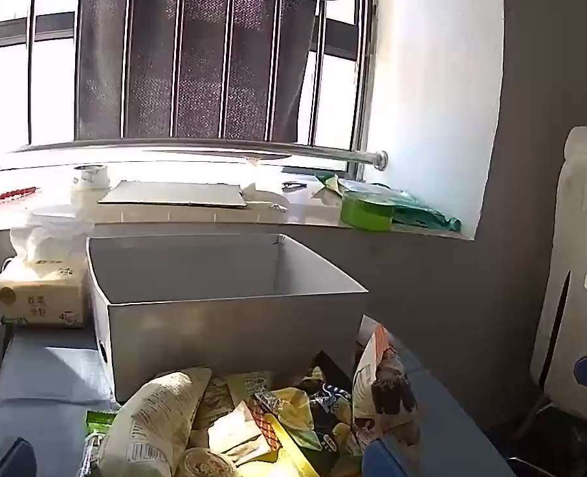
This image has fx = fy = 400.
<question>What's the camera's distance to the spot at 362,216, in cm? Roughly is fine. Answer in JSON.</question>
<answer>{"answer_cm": 72}</answer>
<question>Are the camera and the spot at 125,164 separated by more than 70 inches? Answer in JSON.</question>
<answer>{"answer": false}</answer>
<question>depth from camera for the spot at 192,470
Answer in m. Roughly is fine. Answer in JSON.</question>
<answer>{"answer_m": 0.26}</answer>
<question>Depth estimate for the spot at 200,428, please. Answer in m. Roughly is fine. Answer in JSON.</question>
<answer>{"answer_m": 0.32}</answer>
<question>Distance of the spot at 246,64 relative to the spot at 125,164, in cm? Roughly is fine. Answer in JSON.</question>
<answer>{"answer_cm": 41}</answer>
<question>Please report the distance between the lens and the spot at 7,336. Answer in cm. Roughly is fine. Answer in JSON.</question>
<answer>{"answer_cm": 48}</answer>
